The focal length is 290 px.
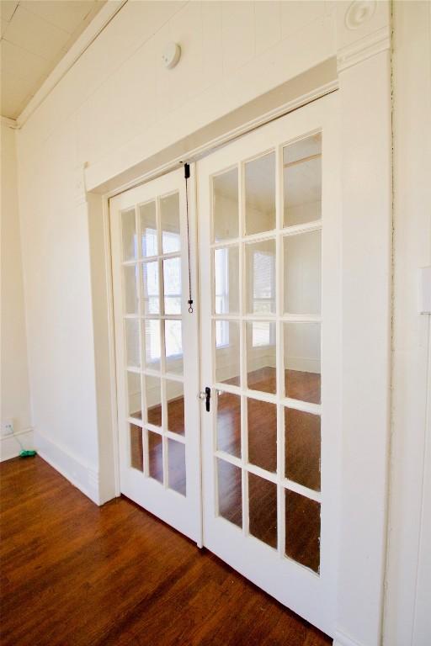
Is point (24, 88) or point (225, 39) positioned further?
point (24, 88)

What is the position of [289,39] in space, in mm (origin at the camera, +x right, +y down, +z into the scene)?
(256, -985, 1016)

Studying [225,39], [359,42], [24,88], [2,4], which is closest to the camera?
[359,42]

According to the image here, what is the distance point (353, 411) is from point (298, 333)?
0.38 metres

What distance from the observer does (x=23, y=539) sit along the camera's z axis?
1792 millimetres

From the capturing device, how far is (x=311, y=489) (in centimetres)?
124

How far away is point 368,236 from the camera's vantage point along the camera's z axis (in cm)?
93

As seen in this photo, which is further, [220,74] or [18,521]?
[18,521]

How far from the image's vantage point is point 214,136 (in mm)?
1358

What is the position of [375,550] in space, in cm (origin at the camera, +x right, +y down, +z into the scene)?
(53, 76, 97)

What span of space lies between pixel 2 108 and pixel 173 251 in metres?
2.29

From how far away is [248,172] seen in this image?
136 centimetres

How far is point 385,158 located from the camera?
2.93ft

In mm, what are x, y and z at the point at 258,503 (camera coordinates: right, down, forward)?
(222, 925, 1496)

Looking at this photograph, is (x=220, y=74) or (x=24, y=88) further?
(x=24, y=88)

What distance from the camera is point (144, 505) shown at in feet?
6.66

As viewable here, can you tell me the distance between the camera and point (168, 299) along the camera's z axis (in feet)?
5.83

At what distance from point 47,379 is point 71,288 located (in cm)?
100

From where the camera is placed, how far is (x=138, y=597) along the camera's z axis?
141 cm

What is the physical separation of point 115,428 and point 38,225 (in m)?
1.87

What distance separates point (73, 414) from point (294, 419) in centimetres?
183

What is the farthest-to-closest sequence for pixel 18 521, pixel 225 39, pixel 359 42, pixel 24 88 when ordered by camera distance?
pixel 24 88
pixel 18 521
pixel 225 39
pixel 359 42

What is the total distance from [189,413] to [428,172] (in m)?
1.48
